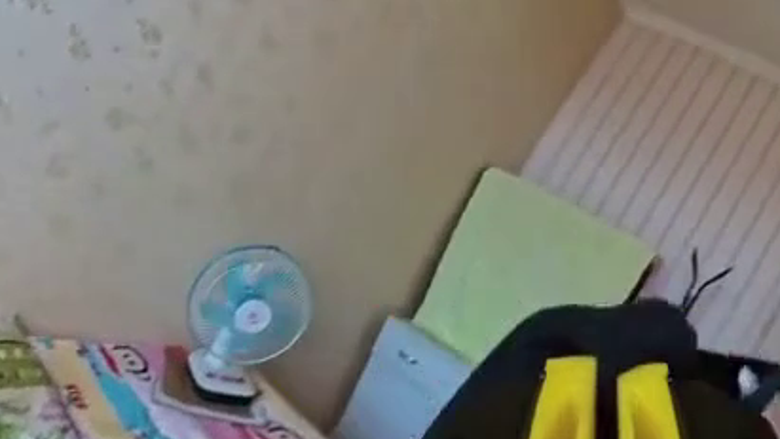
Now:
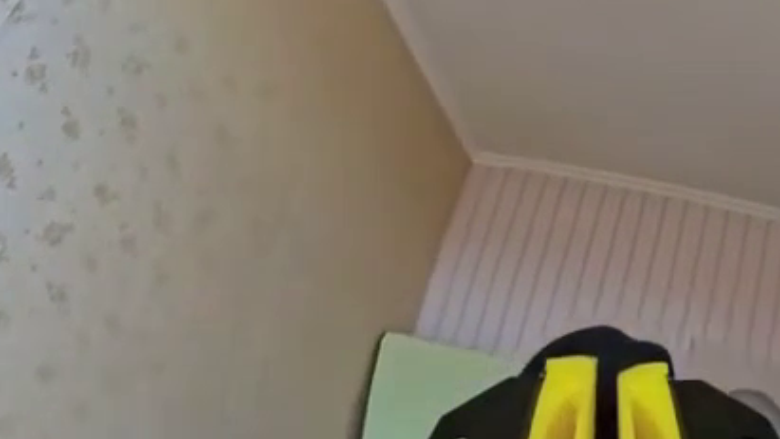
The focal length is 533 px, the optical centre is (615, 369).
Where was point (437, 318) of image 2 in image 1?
[547, 164]
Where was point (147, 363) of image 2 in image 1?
[223, 122]
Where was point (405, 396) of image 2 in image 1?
[494, 235]
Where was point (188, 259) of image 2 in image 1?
[297, 21]
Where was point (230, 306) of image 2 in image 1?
[331, 86]
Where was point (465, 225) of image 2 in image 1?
[602, 80]
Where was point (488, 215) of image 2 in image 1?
[629, 75]
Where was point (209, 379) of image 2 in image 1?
[289, 157]
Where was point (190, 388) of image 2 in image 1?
[265, 162]
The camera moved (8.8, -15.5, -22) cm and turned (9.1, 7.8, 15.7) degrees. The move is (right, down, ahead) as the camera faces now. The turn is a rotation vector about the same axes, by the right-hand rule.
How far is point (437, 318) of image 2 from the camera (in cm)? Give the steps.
Same point in image 1: (547, 164)
Lens distortion: too large to triangulate
Depth ≈ 291.5 cm
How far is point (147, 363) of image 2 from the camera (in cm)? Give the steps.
Same point in image 1: (223, 122)
Lens distortion: too large to triangulate
Depth ≈ 128.7 cm
